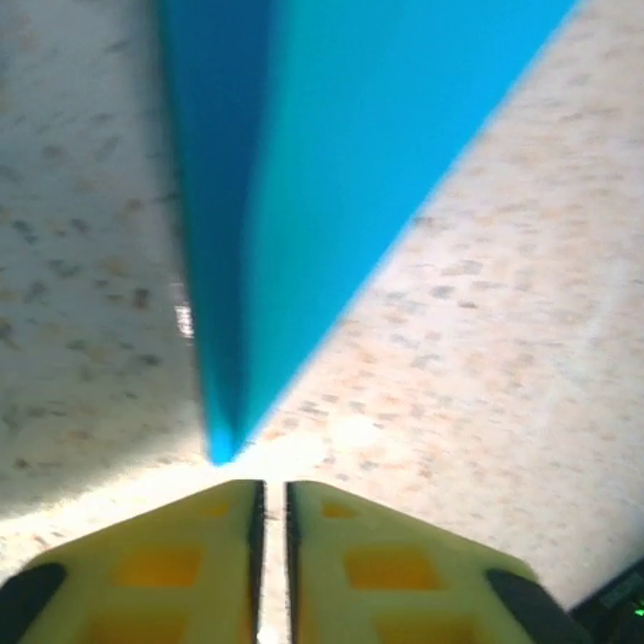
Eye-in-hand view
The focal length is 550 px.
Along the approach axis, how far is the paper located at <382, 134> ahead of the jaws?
3.3cm

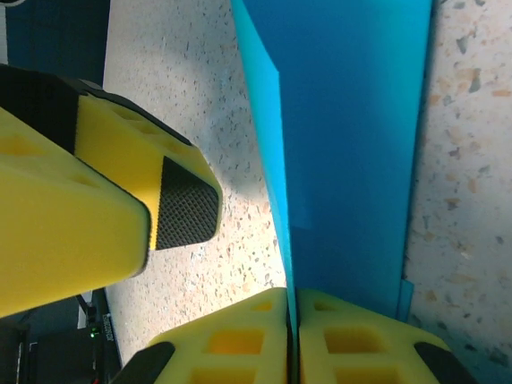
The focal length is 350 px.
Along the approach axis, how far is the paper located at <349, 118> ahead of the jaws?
2.1cm

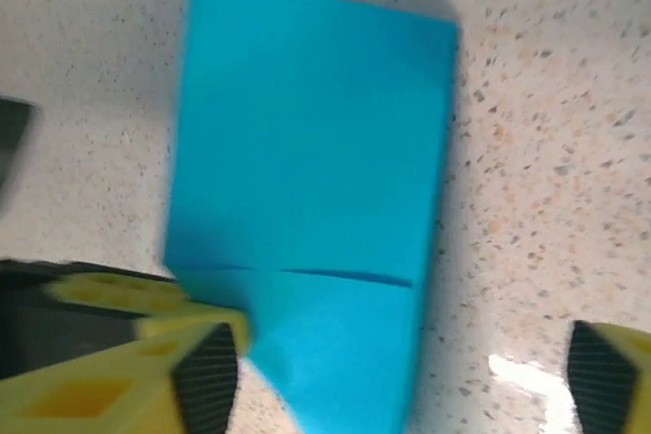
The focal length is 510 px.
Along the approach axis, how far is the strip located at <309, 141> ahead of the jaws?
10.0cm

